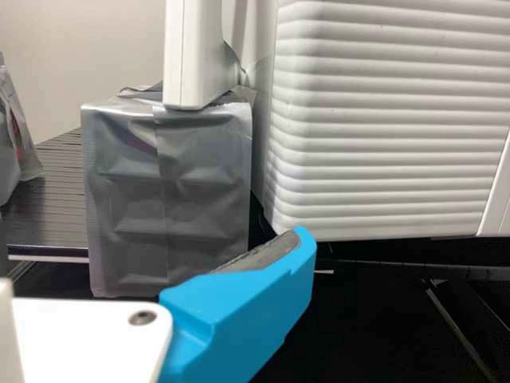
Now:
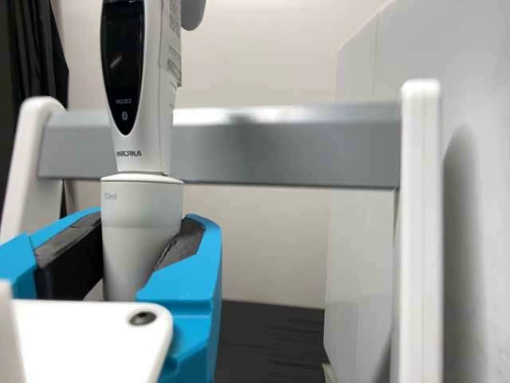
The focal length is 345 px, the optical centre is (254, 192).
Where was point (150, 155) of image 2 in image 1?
out of view
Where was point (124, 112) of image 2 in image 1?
moved
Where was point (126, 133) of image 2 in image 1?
out of view
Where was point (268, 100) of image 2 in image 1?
out of view
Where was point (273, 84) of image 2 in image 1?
out of view
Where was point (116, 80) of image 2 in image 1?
moved
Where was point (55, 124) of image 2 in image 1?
out of view
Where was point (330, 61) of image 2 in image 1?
out of view
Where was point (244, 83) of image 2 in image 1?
out of view
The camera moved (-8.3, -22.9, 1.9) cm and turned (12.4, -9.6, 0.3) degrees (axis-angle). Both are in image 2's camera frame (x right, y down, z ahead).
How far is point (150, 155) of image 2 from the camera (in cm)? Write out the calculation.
In image 1: out of view, so can't triangulate
Depth by eye ~ 11.2 cm
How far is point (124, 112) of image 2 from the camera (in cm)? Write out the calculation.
In image 1: it moved, so can't triangulate
Depth by eye ~ 10.9 cm
